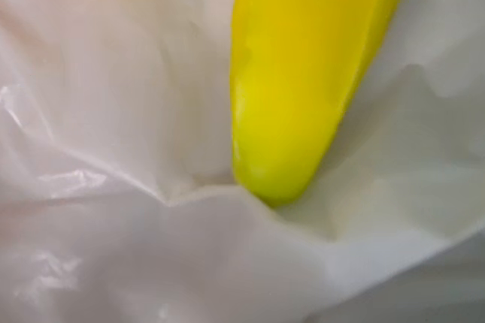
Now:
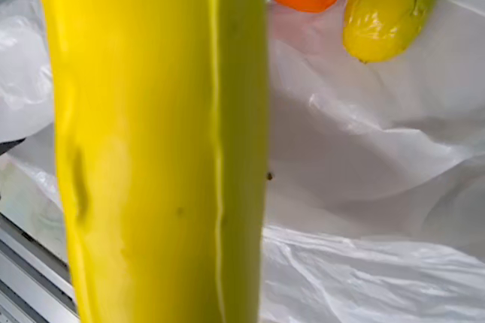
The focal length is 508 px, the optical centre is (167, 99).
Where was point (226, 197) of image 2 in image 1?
moved
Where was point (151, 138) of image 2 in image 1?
moved
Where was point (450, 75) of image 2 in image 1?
hidden
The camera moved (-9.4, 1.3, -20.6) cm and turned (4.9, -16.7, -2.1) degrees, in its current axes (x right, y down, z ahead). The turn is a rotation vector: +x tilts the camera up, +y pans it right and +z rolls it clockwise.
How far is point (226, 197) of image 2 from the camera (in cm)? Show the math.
In image 1: it moved, so can't triangulate
Estimated depth ≈ 6.5 cm
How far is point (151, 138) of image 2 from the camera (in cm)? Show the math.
In image 1: it moved, so can't triangulate
Estimated depth ≈ 6.1 cm
